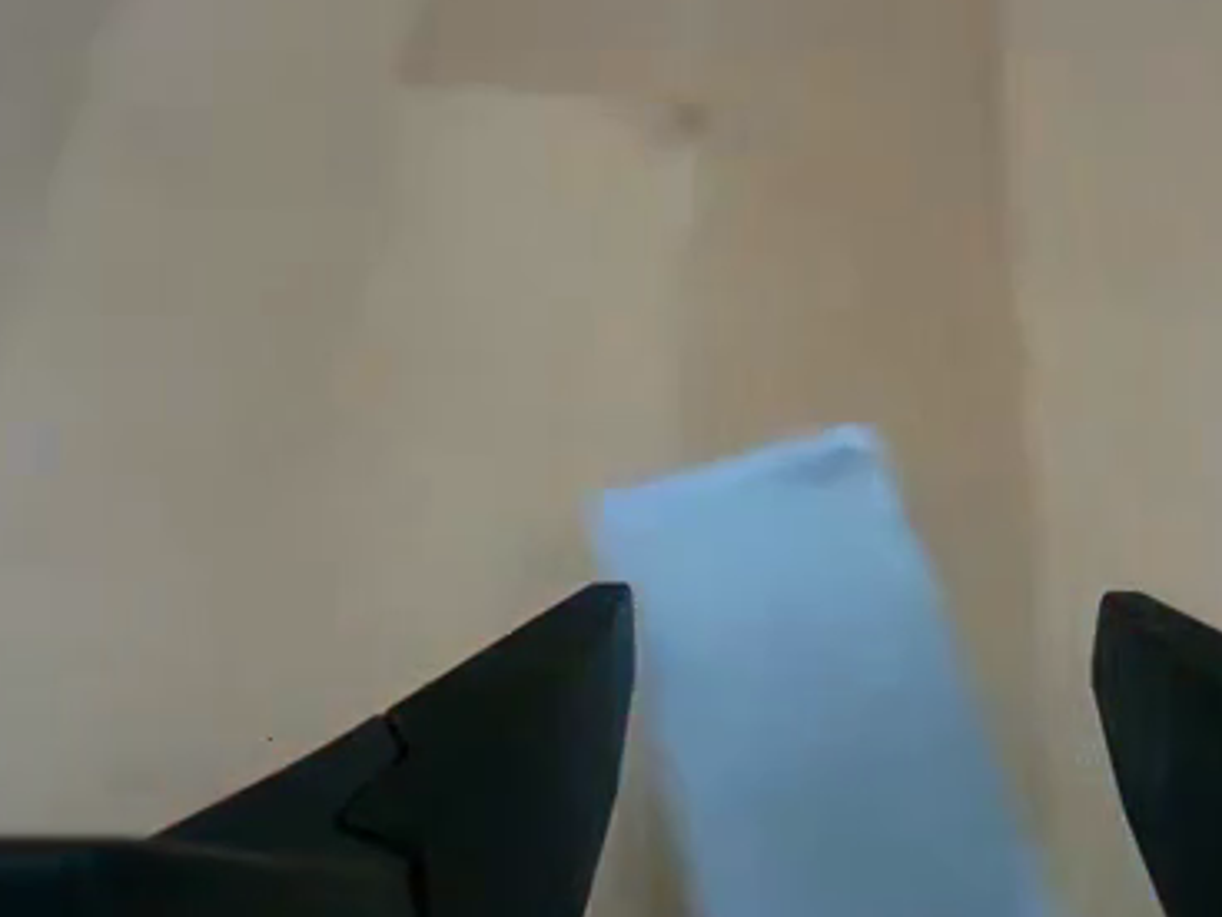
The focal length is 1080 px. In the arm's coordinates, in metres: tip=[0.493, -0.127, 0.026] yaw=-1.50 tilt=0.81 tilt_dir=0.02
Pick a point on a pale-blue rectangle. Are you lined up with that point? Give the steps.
Pale-blue rectangle: at (831, 735)
Going straight down, the gripper lands at: (849, 658)
Error right in the picture ~ -0.002 m
Error up in the picture ~ -0.008 m
Picture right, in the arm's axes = (cos(yaw), sin(yaw)) = (cos(-1.50), sin(-1.50)) = (0.071, -0.997)
Picture up, in the arm's axes = (-sin(yaw), cos(yaw)) = (0.997, 0.071)
Move = error right * picture right + error up * picture up = -0.002 * (0.071, -0.997) + (-0.008) * (0.997, 0.071) = (-0.008, 0.001) m
Goal = tip + move = (0.493, -0.127) + (-0.008, 0.001) = (0.485, -0.126) m
Distance to move = sqrt((-0.008)**2 + 0.001**2) = 0.008 m
Lined up (within 0.02 m)? 0.008 < 0.02, so yes
